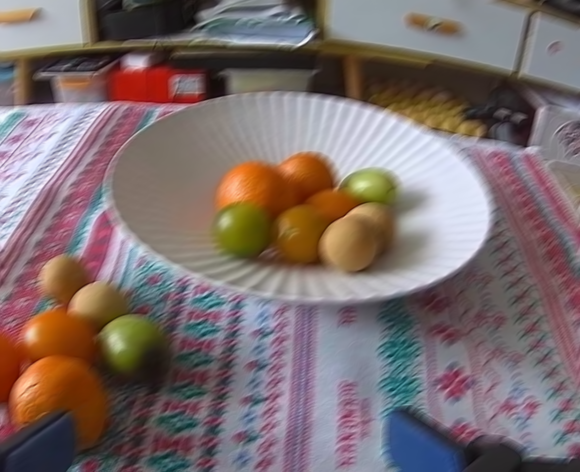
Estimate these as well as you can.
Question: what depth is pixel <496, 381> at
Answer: The photo places pixel <496, 381> at a depth of 0.207 m.

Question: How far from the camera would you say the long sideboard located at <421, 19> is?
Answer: The long sideboard located at <421, 19> appears at a camera distance of 1.037 m.

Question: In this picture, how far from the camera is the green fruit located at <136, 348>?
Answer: In camera coordinates, the green fruit located at <136, 348> has a depth of 0.192 m.

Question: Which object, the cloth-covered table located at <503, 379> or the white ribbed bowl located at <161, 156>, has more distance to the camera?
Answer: Out of the cloth-covered table located at <503, 379> and the white ribbed bowl located at <161, 156>, the one further from the camera is the white ribbed bowl.

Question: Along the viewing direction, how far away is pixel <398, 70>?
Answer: The camera sees pixel <398, 70> at a depth of 1.291 m.

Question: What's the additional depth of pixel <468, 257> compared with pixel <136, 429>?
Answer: The camera's distance to pixel <468, 257> is greater than its distance to pixel <136, 429> by 0.038 m.

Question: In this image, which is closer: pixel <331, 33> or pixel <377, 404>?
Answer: Of pixel <331, 33> and pixel <377, 404>, the camera is closer to pixel <377, 404>.

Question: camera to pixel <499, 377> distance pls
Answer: The camera sees pixel <499, 377> at a depth of 0.208 m.

